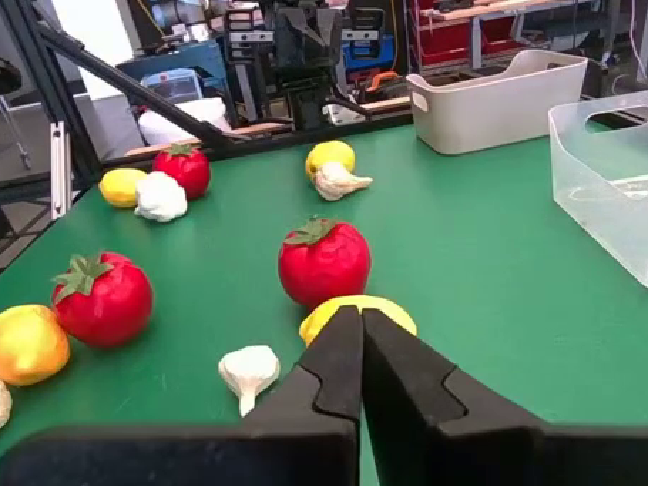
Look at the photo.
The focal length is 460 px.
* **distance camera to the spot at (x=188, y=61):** 2.59 m
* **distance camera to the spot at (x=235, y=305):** 0.37 m
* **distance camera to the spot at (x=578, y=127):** 0.42 m
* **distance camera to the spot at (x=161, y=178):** 0.53 m
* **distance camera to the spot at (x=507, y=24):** 3.54 m
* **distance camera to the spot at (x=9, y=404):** 0.30 m
